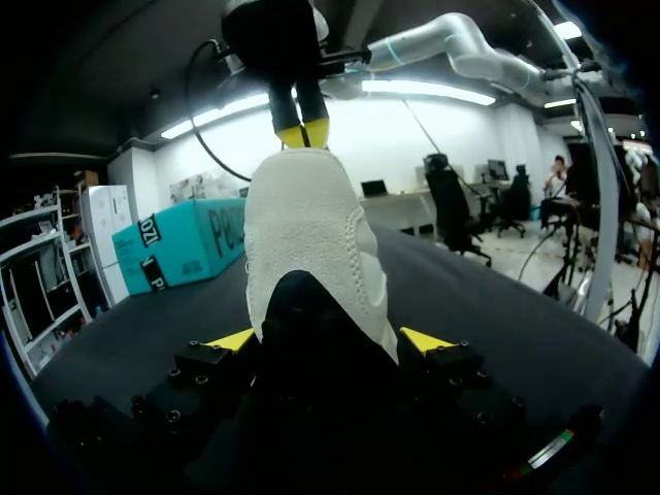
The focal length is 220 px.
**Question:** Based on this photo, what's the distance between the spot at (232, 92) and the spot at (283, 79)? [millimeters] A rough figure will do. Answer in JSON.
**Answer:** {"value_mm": 49}

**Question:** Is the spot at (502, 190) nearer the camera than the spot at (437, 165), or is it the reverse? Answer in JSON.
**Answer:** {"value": "spot at (437, 165)"}

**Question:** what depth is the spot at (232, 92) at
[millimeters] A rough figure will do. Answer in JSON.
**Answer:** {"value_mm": 141}

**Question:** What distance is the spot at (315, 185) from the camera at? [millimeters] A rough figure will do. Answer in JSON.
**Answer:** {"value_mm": 80}

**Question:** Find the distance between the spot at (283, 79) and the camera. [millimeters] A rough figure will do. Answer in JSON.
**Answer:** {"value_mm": 135}

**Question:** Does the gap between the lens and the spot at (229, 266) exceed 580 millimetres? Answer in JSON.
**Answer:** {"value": false}

